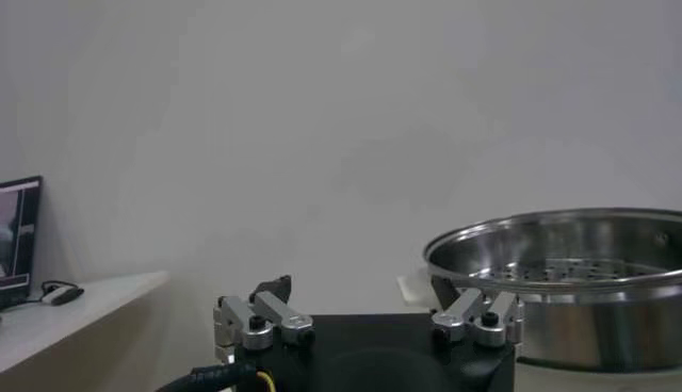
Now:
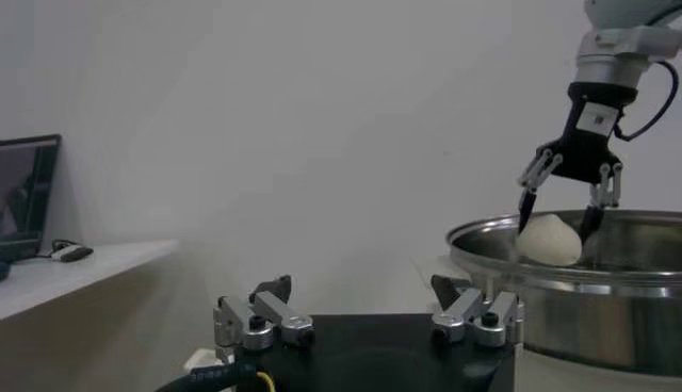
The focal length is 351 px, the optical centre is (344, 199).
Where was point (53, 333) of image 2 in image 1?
[49, 375]
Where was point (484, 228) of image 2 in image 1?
[459, 237]
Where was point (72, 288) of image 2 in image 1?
[66, 332]
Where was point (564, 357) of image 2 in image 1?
[538, 363]
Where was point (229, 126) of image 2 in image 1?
[211, 154]
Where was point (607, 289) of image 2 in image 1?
[571, 298]
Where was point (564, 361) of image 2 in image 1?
[538, 367]
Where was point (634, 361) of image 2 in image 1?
[599, 362]
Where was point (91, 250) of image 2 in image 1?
[82, 290]
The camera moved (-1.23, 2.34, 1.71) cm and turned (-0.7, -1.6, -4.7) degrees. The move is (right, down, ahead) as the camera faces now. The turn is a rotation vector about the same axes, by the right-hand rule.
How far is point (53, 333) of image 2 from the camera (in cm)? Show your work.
Same point in image 1: (49, 375)
Lens distortion: small
Corrected for the turn = (49, 375) rotated by (0.7, 1.6, 4.7) degrees = (54, 342)
Parallax in y = 342 - 333 = 9 px, too small to triangulate
Depth ≈ 71.0 cm
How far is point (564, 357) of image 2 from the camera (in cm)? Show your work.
Same point in image 1: (538, 363)
Lens distortion: small
Corrected for the turn = (538, 363) rotated by (0.7, 1.6, 4.7) degrees = (536, 376)
Parallax in x = 536 - 564 = -28 px
Pixels from centre = 536 - 344 = 192 px
Depth = (focal length · move right - pixels from centre · move ahead) / parallax = (351 · (-1.23) - 192 · 1.71) / (-28) = (-431.73 - 328.32) / (-28) = -760.05 / (-28) = 27.1 cm
